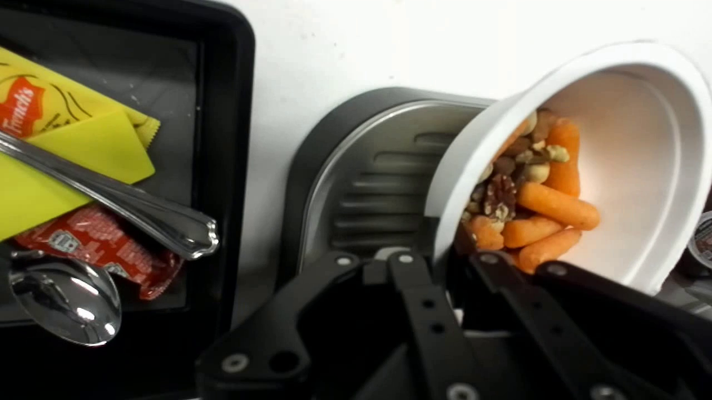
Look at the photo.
(1) Report the depth value at the surface at (101, 279). Measure in cm. Use a full sentence.
Solution: Measured from the camera, the surface at (101, 279) is 17.5cm away.
(2) Estimate the real-world distance between the surface at (101, 279) and the surface at (73, 335). Measure in cm. Use a full sentence.
Solution: The straight-line distance between the surface at (101, 279) and the surface at (73, 335) is 2.7cm.
(3) Between the surface at (132, 288) and the surface at (514, 159), how far is it? Measure in cm. Use a full sentence.
Solution: The distance of the surface at (514, 159) from the surface at (132, 288) is about 19.1cm.
(4) How far away from the viewer does the surface at (514, 159) sit? Measure in cm. Use a full sentence.
Solution: The surface at (514, 159) is at a depth of 19.3cm.
